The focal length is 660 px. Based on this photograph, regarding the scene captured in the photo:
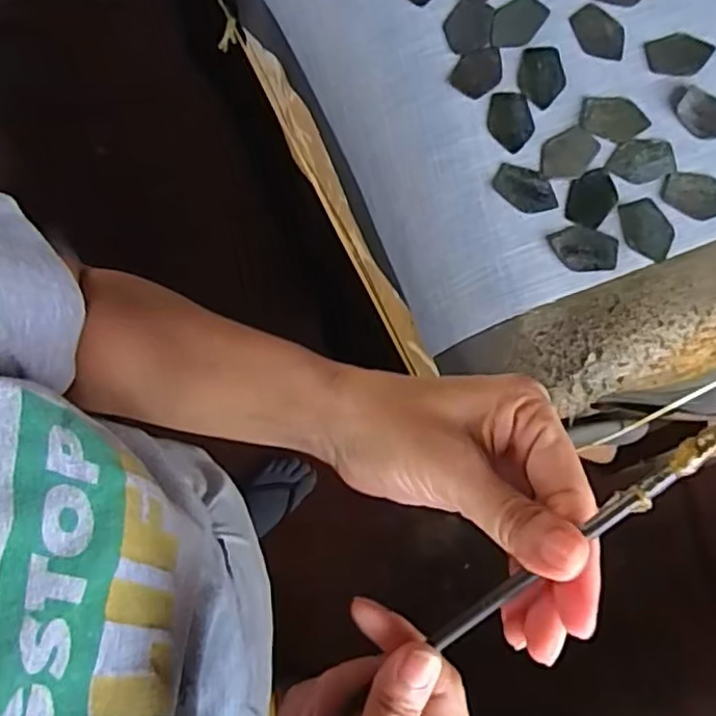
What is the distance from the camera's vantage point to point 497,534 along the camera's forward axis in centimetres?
22.9

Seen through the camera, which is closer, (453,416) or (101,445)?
(453,416)

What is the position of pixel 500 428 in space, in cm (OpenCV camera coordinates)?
(5.3, 2.6, 25.0)

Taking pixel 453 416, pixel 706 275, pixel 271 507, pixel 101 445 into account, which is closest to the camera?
pixel 453 416

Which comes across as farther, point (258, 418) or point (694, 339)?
point (694, 339)

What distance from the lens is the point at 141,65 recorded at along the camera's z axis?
1922mm

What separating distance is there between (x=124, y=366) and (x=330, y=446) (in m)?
0.13

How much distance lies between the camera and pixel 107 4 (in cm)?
181.4

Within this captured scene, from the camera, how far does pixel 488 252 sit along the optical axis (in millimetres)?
555

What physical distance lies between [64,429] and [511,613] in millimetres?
188

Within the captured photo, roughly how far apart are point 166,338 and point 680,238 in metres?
0.42

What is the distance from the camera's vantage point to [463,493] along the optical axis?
9.18 inches

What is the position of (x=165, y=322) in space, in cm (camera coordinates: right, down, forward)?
(-10.3, -1.9, 35.2)

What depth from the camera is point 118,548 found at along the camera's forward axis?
0.906 feet

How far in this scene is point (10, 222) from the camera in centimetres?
34.3

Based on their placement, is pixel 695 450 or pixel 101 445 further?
pixel 101 445

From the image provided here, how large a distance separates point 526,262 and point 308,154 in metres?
0.32

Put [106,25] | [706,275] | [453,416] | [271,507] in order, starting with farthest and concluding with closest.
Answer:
[106,25], [271,507], [706,275], [453,416]

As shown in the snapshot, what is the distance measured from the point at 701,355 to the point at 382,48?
1.273ft

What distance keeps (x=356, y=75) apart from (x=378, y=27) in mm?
45

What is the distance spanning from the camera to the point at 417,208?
0.59m

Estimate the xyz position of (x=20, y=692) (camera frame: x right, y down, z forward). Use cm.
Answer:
(-11.7, 11.6, 23.0)

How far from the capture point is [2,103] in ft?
6.05
